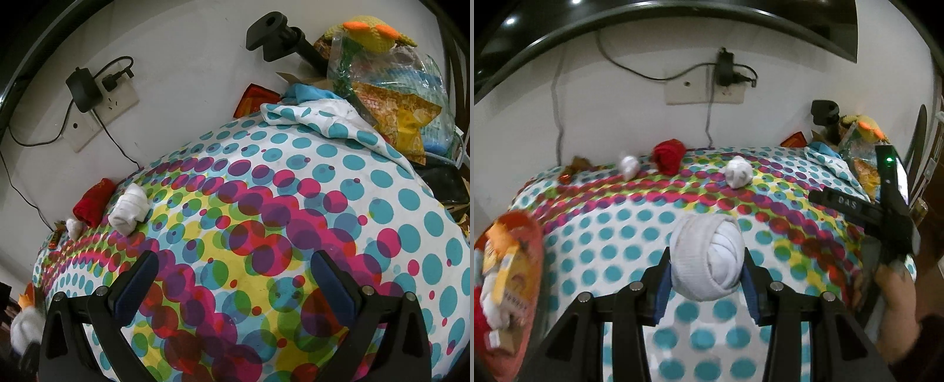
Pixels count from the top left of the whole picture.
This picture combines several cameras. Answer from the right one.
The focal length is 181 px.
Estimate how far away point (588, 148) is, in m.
0.346
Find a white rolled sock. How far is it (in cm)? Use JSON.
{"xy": [706, 257], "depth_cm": 9.2}
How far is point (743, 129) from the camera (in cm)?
41.3
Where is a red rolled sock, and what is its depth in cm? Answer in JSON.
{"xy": [668, 156], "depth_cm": 31.6}
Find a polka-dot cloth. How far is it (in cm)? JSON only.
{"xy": [615, 235], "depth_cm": 22.7}
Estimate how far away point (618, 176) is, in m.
0.336
